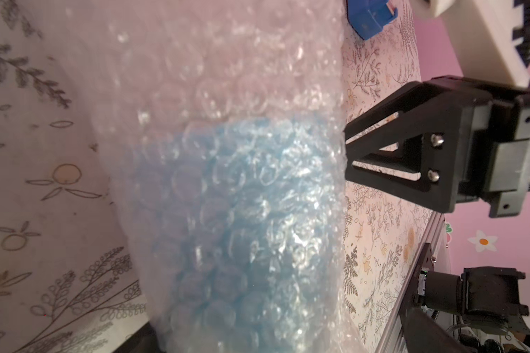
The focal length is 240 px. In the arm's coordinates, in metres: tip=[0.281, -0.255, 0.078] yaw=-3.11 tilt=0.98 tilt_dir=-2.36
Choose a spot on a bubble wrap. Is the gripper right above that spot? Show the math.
Bubble wrap: pixel (198, 54)
Where the gripper would land: (213, 283)
Offset right in the picture ≈ -0.053 m
Offset up in the picture ≈ 0.072 m
Picture right, in the arm's axes = (cos(yaw), sin(yaw)) = (cos(-3.11), sin(-3.11)) = (-1.000, -0.032)
Picture up, in the arm's axes = (-sin(yaw), cos(yaw)) = (0.032, -1.000)
Move = offset right × picture right + offset up × picture up = -0.053 × (-1.000, -0.032) + 0.072 × (0.032, -1.000) = (0.055, -0.070) m
Goal = tip + move = (0.281, -0.255) + (0.055, -0.070) = (0.336, -0.325) m
Distance to move = √(0.055² + (-0.070)²) = 0.089 m
Lined up (within 0.02 m)? 0.089 ≥ 0.02, so no
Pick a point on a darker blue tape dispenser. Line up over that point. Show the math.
Darker blue tape dispenser: pixel (369, 11)
Where the gripper would land: (213, 283)
Offset right in the picture ≈ 0.166 m
Offset up in the picture ≈ 0.255 m
Picture right, in the arm's axes = (cos(yaw), sin(yaw)) = (cos(-3.11), sin(-3.11)) = (-1.000, -0.032)
Picture up, in the arm's axes = (-sin(yaw), cos(yaw)) = (0.032, -1.000)
Move = offset right × picture right + offset up × picture up = 0.166 × (-1.000, -0.032) + 0.255 × (0.032, -1.000) = (-0.158, -0.260) m
Goal = tip + move = (0.281, -0.255) + (-0.158, -0.260) = (0.123, -0.515) m
Distance to move = √((-0.158)² + (-0.260)²) = 0.304 m
Lined up already (within 0.02 m)? 0.304 ≥ 0.02, so no
